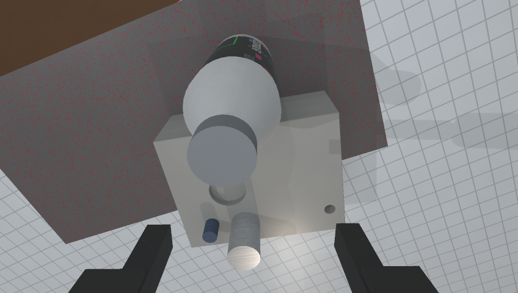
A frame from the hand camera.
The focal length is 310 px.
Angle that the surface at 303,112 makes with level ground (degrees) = 90
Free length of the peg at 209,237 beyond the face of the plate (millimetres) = 18
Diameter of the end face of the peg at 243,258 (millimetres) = 29
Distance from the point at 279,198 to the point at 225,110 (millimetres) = 161
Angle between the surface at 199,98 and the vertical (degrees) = 24
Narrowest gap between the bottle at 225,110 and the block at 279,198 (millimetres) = 8
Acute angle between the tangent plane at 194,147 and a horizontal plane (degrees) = 0
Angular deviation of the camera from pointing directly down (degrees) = 27
